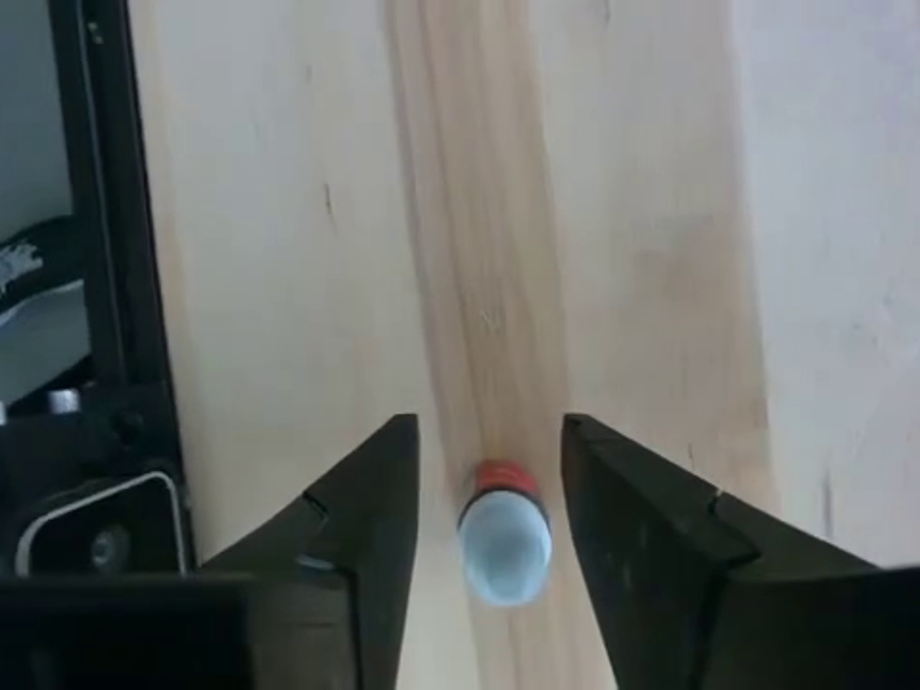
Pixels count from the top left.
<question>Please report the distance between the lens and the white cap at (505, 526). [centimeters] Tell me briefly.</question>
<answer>The depth is 11.6cm.</answer>
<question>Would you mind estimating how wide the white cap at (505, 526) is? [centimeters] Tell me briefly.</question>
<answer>Roughly 1.7cm.</answer>
